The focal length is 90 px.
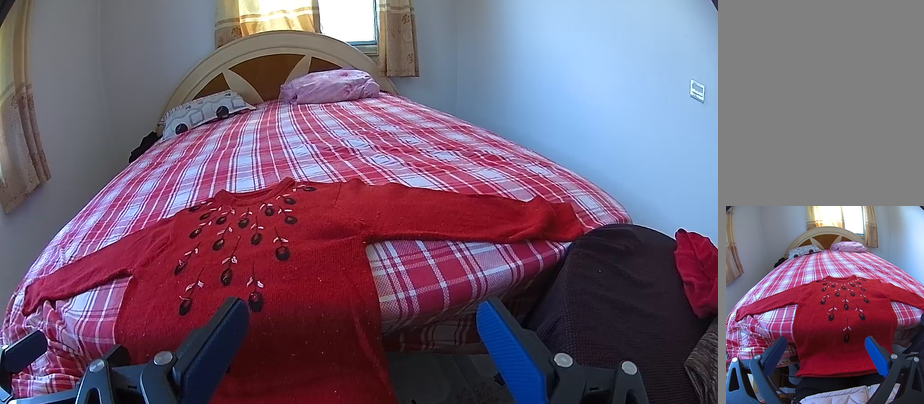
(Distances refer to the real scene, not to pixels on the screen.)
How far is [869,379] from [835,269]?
0.679m

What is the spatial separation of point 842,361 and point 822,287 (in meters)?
0.335

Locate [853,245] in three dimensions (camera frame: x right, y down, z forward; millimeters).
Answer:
(502, -1042, 1348)

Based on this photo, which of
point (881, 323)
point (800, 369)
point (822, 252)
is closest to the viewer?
point (800, 369)

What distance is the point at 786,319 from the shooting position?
0.311 m

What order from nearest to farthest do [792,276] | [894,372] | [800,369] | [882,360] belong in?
[894,372], [882,360], [800,369], [792,276]

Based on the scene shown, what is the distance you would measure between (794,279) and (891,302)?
575 millimetres

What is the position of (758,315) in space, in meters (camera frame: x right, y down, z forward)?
(-0.295, 0.041, 0.340)

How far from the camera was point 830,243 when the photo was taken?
1656mm

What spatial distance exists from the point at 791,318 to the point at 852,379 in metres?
0.286

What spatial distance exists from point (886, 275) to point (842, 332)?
22.67 inches

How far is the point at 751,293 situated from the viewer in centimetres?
51.7

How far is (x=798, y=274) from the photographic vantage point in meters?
0.655

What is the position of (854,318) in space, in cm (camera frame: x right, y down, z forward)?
(9.3, 4.2, 28.4)

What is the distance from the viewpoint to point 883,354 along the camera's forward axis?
0.213 ft

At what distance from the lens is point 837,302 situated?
34.8 centimetres

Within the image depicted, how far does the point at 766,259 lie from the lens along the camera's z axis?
1.740 meters

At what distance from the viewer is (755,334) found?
0.269 m

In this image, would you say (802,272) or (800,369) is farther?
(802,272)

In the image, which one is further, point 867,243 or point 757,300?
point 867,243

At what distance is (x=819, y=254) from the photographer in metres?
1.250

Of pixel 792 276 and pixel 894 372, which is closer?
pixel 894 372

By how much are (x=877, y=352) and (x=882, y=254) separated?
2.517m
